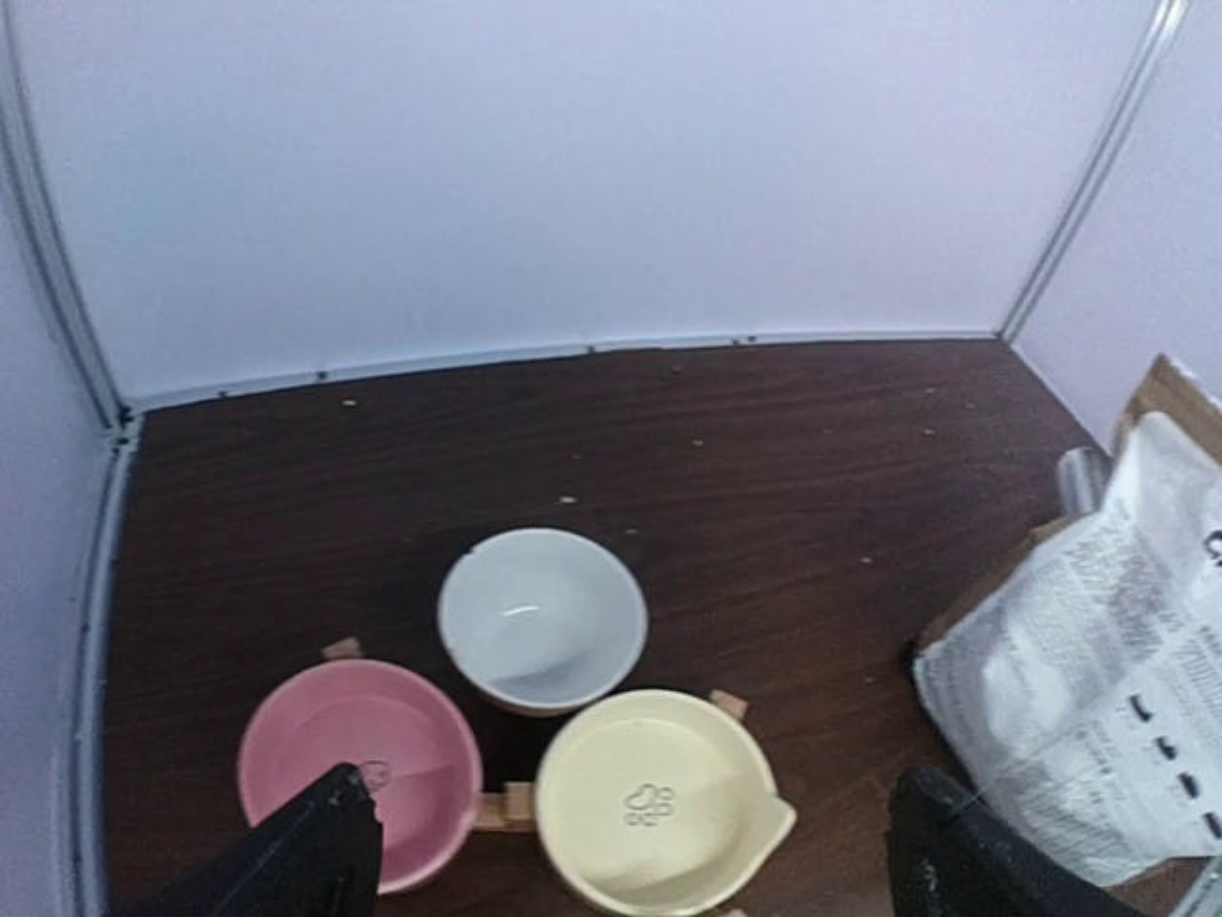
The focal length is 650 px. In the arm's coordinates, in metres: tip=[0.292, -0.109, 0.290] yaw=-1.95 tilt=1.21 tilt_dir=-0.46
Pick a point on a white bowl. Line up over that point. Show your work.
White bowl: pixel (541, 610)
Where the gripper would land: below the picture
Gap right in the picture: about -0.011 m
Gap up in the picture: about 0.193 m
Picture right, in the arm's axes = (cos(yaw), sin(yaw)) = (cos(-1.95), sin(-1.95)) = (-0.370, -0.929)
Picture up, in the arm's axes = (-sin(yaw), cos(yaw)) = (0.929, -0.370)
Move = gap right * picture right + gap up * picture up = -0.011 * (-0.370, -0.929) + 0.193 * (0.929, -0.370) = (0.183, -0.061) m
Target = tip + move = (0.292, -0.109) + (0.183, -0.061) = (0.475, -0.170) m
Length of the move = sqrt(0.183^2 + (-0.061)^2) = 0.193 m
Lined up before the move (within 0.02 m)? 0.193 >= 0.02, so no
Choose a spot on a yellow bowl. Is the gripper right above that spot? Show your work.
Yellow bowl: pixel (659, 812)
Where the gripper would land: below the picture
Gap right in the picture: about 0.064 m
Gap up in the picture: about 0.069 m
Picture right, in the arm's axes = (cos(yaw), sin(yaw)) = (cos(-1.95), sin(-1.95)) = (-0.370, -0.929)
Picture up, in the arm's axes = (-sin(yaw), cos(yaw)) = (0.929, -0.370)
Move = gap right * picture right + gap up * picture up = 0.064 * (-0.370, -0.929) + 0.069 * (0.929, -0.370) = (0.040, -0.085) m
Target = tip + move = (0.292, -0.109) + (0.040, -0.085) = (0.332, -0.194) m
Length of the move = sqrt(0.040^2 + (-0.085)^2) = 0.094 m
Lined up (within 0.02 m)? 0.094 >= 0.02, so no
